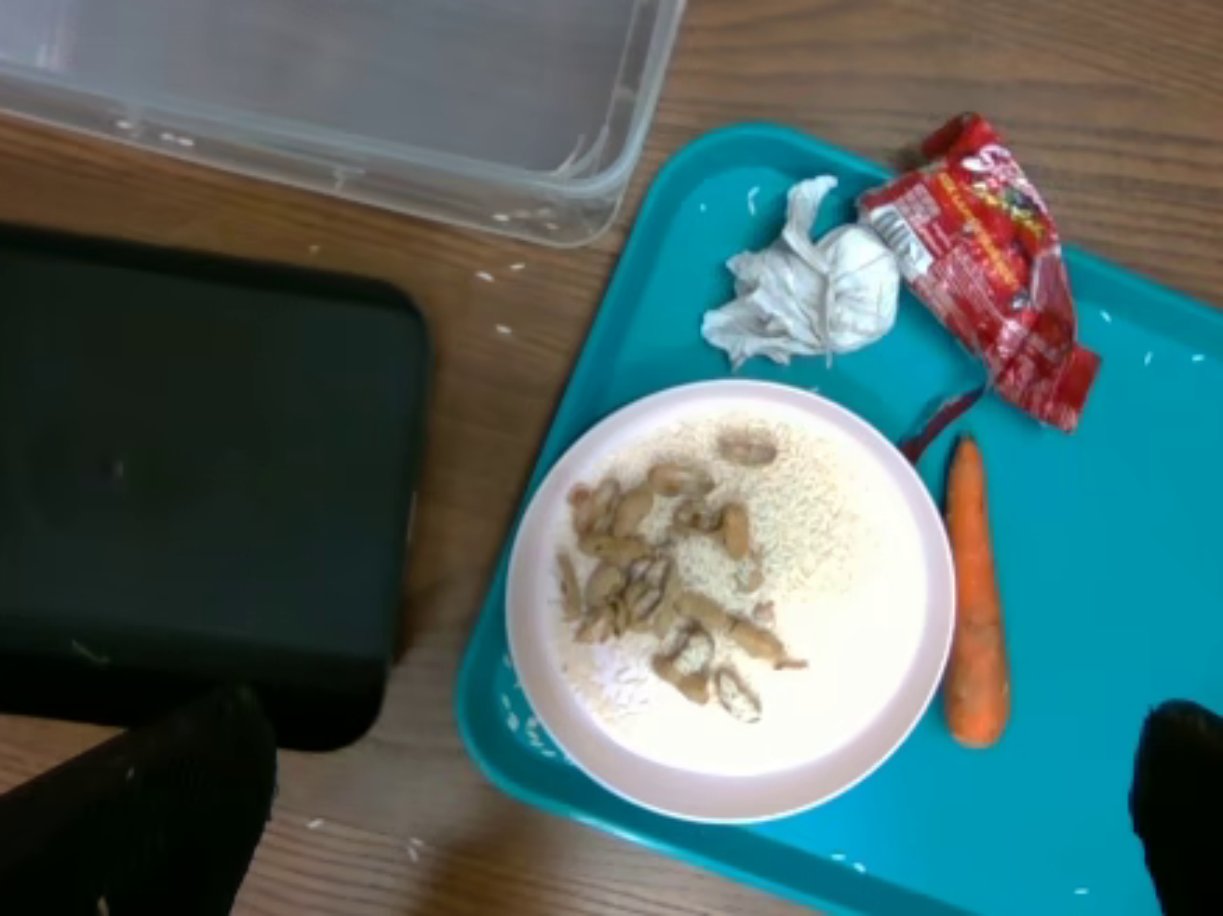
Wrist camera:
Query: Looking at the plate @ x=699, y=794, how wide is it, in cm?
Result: Looks like 18.5cm.
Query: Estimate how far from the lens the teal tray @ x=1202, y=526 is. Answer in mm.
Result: It's roughly 405mm from the lens.
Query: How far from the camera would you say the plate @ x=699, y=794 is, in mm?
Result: Its depth is about 385mm.
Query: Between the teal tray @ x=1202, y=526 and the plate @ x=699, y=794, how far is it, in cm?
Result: Roughly 25.2cm.
